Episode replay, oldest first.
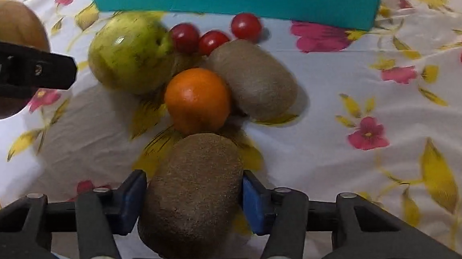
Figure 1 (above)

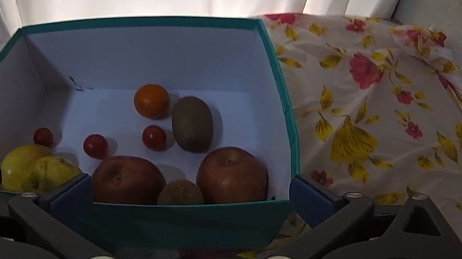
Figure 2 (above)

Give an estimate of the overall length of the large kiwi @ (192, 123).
I'd put the large kiwi @ (192, 123) at 0.064 m.
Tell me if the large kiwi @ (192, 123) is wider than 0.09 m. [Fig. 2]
nope
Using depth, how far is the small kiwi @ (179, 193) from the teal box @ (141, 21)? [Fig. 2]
Best guess: 0.191 m.
